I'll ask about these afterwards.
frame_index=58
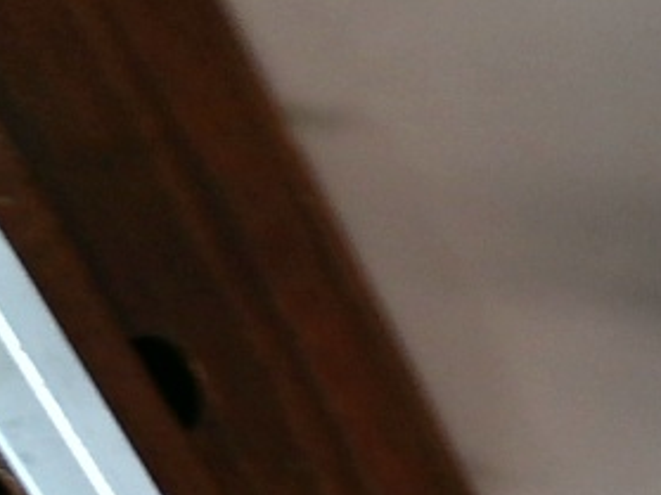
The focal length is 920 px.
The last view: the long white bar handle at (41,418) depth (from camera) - 10.5 in.
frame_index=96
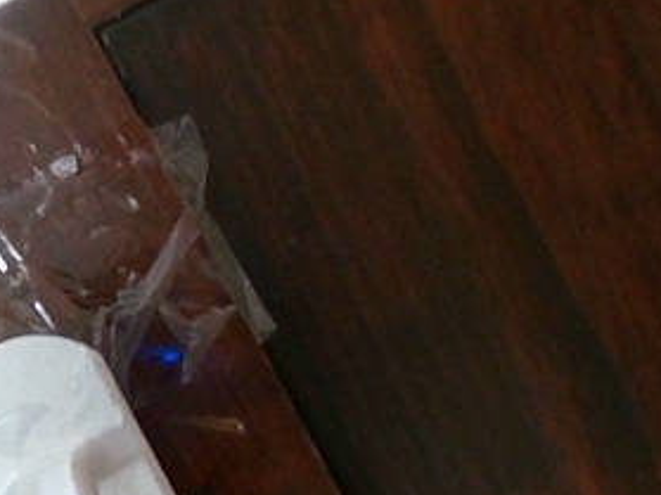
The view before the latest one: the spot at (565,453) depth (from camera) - 14.9 in.
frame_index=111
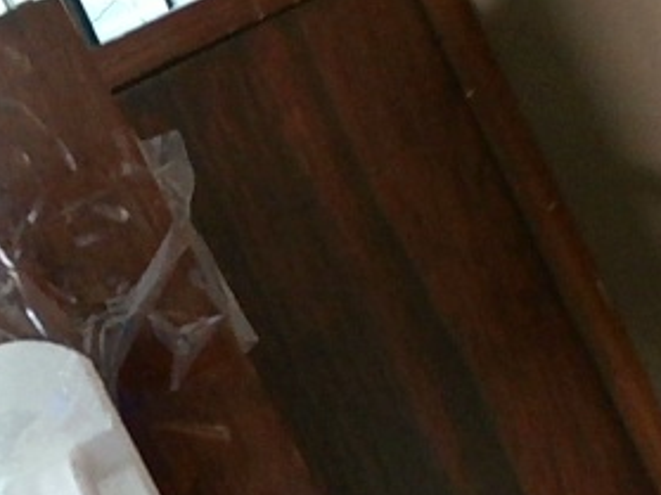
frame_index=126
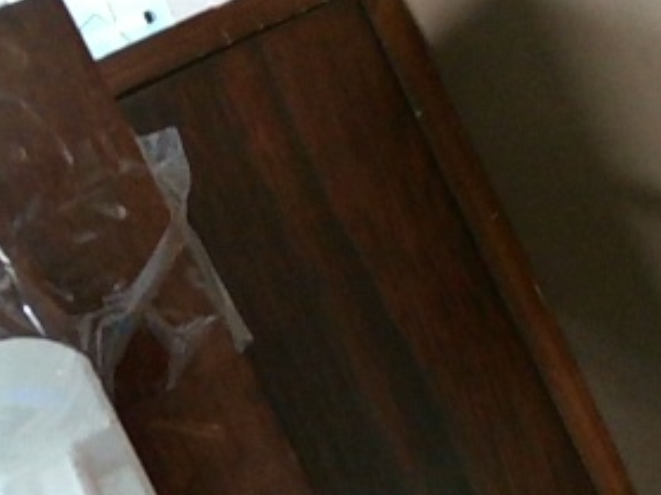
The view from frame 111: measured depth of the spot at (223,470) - 6.5 in.
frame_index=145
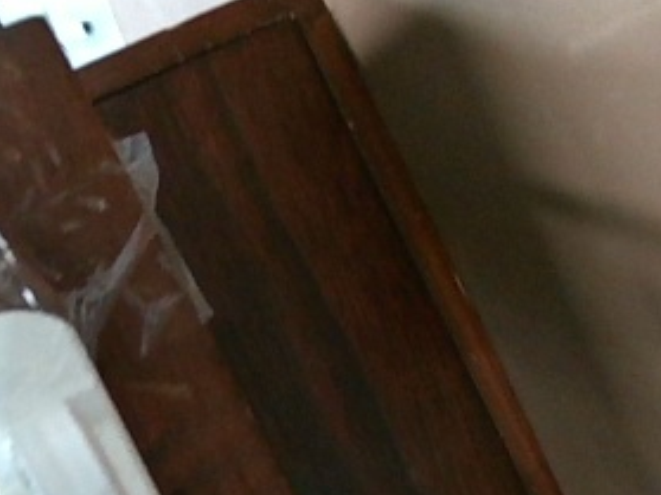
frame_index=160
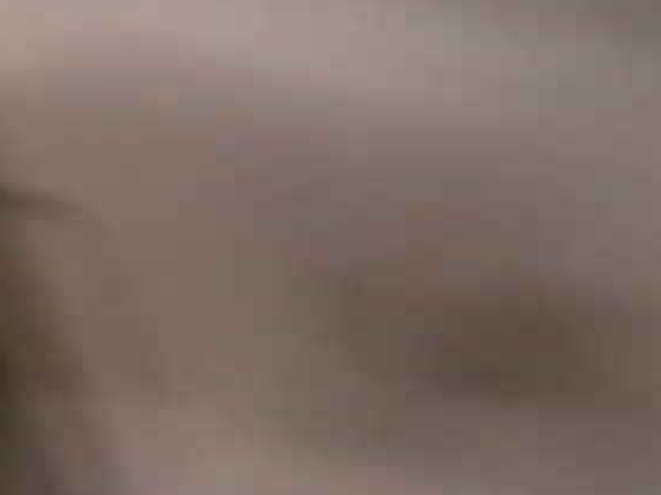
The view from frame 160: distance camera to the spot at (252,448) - 15.5 in.
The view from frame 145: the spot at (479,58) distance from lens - 10.9 in.
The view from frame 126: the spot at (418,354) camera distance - 11.5 in.
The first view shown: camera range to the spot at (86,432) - 10.5 in.
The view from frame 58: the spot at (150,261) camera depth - 12.7 in.
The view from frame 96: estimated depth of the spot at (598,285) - 8.2 in.
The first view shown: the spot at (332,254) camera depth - 15.1 in.
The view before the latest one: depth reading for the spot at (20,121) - 7.7 in.
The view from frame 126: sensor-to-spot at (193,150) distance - 10.9 in.
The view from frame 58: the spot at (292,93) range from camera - 14.8 in.
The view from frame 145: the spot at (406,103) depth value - 12.8 in.
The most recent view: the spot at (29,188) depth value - 14.7 in.
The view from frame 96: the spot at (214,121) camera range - 7.6 in.
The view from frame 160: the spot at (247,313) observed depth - 14.3 in.
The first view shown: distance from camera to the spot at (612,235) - 12.5 in.
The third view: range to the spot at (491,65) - 11.0 in.
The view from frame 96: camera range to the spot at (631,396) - 8.2 in.
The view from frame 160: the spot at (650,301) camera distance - 12.1 in.
